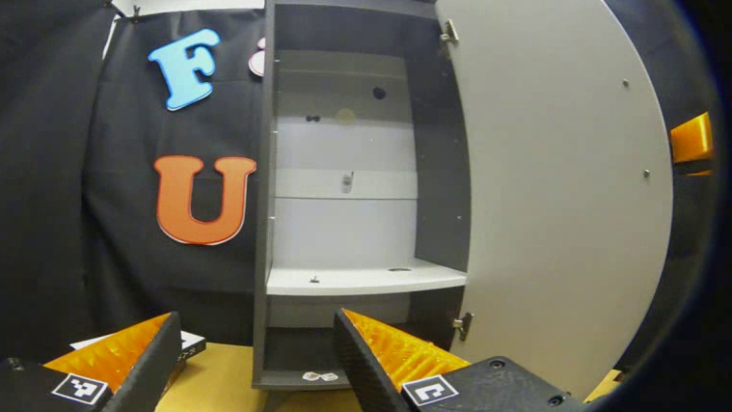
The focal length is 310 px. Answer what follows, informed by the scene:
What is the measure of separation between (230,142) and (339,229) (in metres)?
0.433

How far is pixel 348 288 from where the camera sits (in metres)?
0.422

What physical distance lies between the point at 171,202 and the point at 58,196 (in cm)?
33.6

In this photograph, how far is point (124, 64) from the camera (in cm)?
66.6

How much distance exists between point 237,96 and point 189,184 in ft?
1.153

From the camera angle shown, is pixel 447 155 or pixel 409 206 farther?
pixel 409 206

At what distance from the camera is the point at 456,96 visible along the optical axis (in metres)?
0.530

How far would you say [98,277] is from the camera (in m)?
0.624

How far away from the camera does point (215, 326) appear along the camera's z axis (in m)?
0.717

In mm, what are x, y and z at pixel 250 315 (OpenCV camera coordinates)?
(-286, 339, 738)

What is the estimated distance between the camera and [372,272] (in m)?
0.542

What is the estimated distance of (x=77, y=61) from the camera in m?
0.509

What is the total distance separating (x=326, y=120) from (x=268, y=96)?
0.983 feet

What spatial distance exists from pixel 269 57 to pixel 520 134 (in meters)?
0.395

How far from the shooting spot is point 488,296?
0.430 meters

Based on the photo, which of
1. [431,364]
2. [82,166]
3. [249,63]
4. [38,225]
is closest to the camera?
[431,364]

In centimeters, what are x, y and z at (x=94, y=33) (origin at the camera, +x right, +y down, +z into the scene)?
(-81.7, -64.0, 54.3)

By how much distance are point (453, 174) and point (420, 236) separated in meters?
0.214

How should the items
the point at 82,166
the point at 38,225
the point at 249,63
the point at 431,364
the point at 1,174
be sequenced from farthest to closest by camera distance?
the point at 249,63, the point at 82,166, the point at 38,225, the point at 1,174, the point at 431,364

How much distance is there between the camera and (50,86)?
43.1 cm

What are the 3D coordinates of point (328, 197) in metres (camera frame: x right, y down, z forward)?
(-0.085, -0.022, 0.700)

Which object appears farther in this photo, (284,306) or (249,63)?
(249,63)

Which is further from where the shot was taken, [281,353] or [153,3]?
[153,3]
